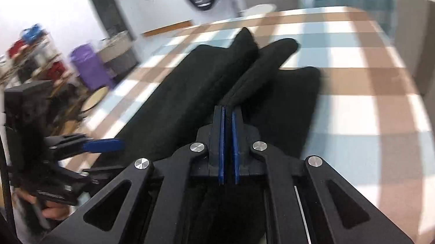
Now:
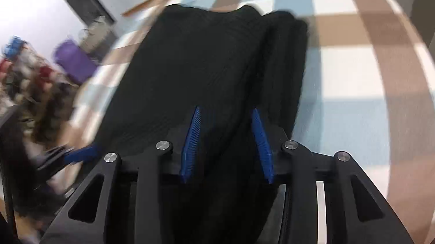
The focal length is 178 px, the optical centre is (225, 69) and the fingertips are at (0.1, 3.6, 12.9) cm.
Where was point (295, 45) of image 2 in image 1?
[308, 90]
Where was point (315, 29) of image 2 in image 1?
[328, 79]
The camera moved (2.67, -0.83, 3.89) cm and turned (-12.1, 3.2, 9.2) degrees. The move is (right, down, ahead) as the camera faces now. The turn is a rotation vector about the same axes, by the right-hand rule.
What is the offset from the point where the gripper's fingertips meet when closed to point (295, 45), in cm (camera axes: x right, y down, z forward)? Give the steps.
Same point in image 1: (308, 90)
Lens distortion: small
With the camera's turn undone = (308, 90) rotated by (12.1, -3.2, -9.2) degrees = (296, 40)
Shift in y = 40 − 45 = -5 px, too small to triangulate
Depth by eye ≈ 14.3 cm
Right of the camera ≈ 6.0 cm
Down from the camera ≈ -2.0 cm
Offset = (right, down, depth) − fingertips = (6.0, -2.0, 14.3) − (0.1, 3.6, 12.9) = (5.9, -5.6, 1.4) cm
Would closing now pinch that exact spot? no
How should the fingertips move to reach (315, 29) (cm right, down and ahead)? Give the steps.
Same point in image 1: (328, 79)
Lens distortion: too large to triangulate
Depth by eye ≈ 18.1 cm
Right of the camera ≈ 10.2 cm
Down from the camera ≈ -4.5 cm
Offset = (right, down, depth) − fingertips = (10.2, -4.5, 18.1) − (0.1, 3.6, 12.9) = (10.1, -8.1, 5.2) cm
Would closing now pinch that exact spot? no
